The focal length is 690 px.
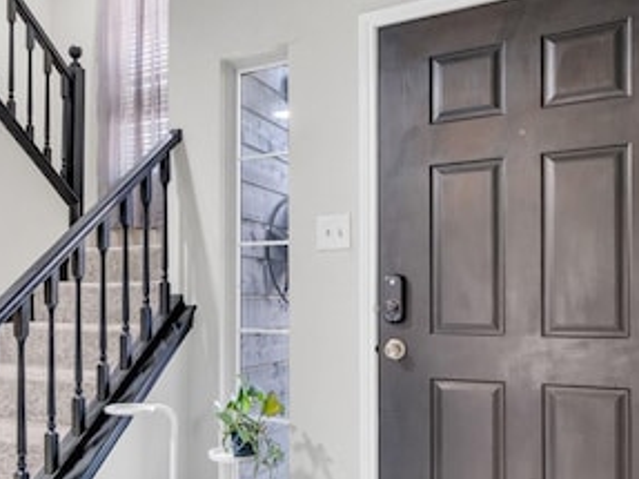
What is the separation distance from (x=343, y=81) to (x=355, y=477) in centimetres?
133

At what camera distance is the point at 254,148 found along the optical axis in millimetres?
2735

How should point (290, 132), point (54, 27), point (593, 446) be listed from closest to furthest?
point (593, 446)
point (290, 132)
point (54, 27)

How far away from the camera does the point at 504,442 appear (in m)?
2.17

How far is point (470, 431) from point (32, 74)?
2.81m

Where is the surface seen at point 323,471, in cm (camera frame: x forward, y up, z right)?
(236, -79, 1)

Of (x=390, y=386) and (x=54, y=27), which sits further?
(x=54, y=27)

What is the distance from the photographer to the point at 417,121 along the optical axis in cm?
235

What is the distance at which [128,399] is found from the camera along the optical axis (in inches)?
87.1

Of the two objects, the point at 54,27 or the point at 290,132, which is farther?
the point at 54,27

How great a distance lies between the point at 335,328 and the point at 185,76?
3.69 feet

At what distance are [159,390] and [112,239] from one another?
138cm

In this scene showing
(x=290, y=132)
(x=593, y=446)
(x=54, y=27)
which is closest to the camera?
(x=593, y=446)

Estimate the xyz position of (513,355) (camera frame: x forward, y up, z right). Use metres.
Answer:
(2.18, -0.35, 0.56)

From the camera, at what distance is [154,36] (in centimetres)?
391

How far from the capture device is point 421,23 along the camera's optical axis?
2367mm

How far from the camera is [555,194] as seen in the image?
2180mm

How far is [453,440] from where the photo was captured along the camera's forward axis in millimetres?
2223

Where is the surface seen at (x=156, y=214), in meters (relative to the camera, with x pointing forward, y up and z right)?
(3.46, 0.12, -0.83)

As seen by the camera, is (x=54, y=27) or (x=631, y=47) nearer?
(x=631, y=47)

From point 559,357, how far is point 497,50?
93 cm

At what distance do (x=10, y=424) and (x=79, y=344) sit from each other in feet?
2.22

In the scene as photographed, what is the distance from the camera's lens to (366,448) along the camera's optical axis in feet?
7.57
